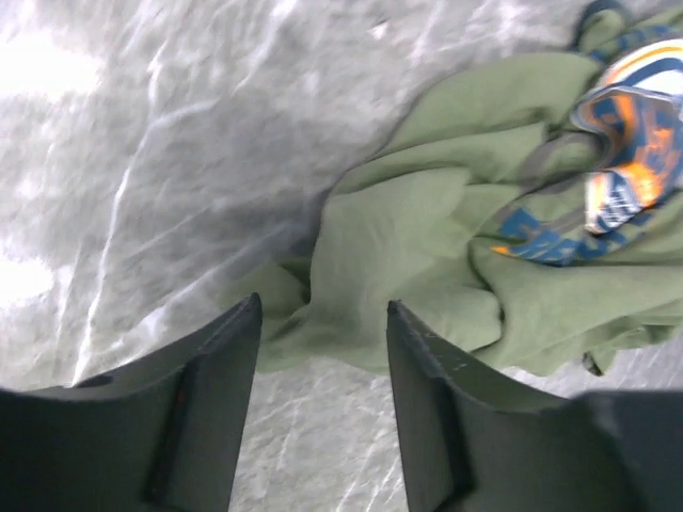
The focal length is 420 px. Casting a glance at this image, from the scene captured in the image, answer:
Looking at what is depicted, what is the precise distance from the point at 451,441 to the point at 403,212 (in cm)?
16.8

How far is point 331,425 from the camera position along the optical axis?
0.908ft

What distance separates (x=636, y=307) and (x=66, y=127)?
333 mm

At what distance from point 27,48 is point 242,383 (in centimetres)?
14.7

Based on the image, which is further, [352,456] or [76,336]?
[352,456]

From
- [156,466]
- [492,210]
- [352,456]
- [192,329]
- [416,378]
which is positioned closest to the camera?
[156,466]

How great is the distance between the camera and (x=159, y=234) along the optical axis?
0.19 metres

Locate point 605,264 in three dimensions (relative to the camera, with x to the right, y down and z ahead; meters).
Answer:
(0.179, 0.004, 0.279)

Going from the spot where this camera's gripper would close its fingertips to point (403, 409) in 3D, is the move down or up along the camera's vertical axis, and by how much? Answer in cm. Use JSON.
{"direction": "down", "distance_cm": 2.1}

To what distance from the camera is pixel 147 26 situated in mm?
168

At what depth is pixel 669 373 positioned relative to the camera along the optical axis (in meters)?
0.51

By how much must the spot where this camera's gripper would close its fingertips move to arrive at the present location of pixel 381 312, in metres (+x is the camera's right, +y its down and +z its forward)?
(0.028, 0.011, 0.076)

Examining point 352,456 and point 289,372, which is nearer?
point 289,372

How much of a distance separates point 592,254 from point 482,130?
0.12 metres

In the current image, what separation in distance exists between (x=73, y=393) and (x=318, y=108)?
0.580ft

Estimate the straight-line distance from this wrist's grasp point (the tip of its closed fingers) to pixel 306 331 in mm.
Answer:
59

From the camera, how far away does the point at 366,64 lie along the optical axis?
21.5 centimetres

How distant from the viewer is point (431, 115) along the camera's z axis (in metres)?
0.23

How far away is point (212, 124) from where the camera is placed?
0.19m

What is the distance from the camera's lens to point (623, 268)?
0.27 m

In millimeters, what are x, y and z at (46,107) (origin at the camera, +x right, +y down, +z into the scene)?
(-114, -59, 160)

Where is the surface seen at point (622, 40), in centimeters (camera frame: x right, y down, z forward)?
(17.4, -13.4, 25.4)

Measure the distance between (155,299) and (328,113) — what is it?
126mm

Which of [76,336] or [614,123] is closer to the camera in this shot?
[76,336]

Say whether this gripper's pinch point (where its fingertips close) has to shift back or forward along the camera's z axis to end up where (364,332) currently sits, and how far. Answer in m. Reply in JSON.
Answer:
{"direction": "forward", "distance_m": 0.065}

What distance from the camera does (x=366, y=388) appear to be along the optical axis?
0.28 m

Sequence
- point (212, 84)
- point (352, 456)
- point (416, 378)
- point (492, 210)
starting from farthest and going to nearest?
point (352, 456), point (492, 210), point (212, 84), point (416, 378)
